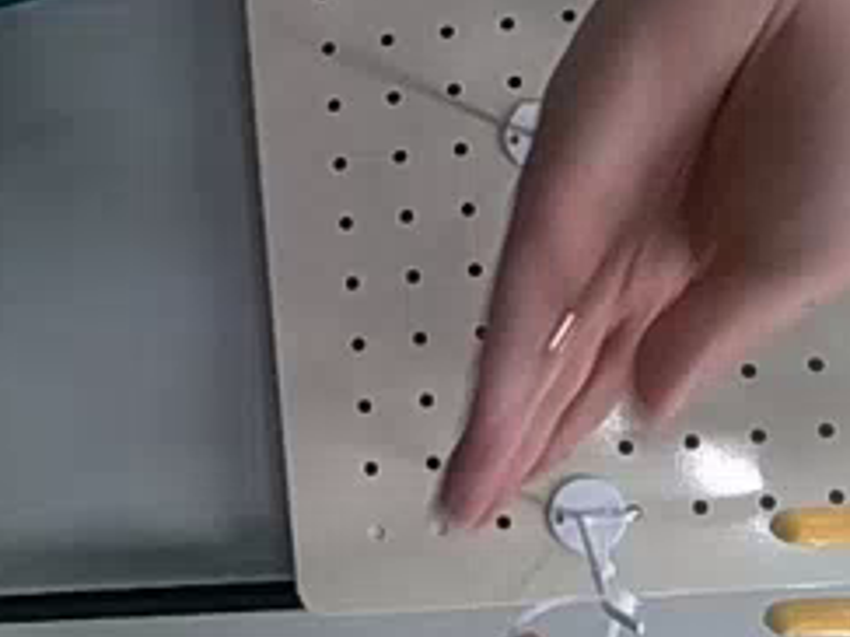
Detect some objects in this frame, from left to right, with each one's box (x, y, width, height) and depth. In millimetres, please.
- white plastic hook: [500, 102, 39, 66]; 356 mm
- white plastic hook: [549, 476, 95, 158]; 336 mm

